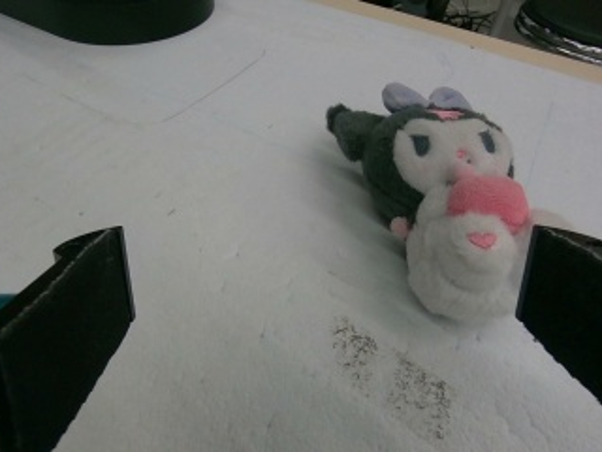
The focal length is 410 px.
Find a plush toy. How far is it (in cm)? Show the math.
Position in the image: (416, 145)
Endpoints: (363, 175), (472, 111)
Size in pixels = √((472 - 363)² + (175 - 111)²) = 126 px
Actual size ≈ 5.4 cm
Depth = focal length · actual size / size in pixels = 410 · 5.4 / 126 = 17.6 cm
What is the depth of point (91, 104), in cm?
26.4
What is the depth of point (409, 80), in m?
0.296
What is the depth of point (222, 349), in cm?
15.7
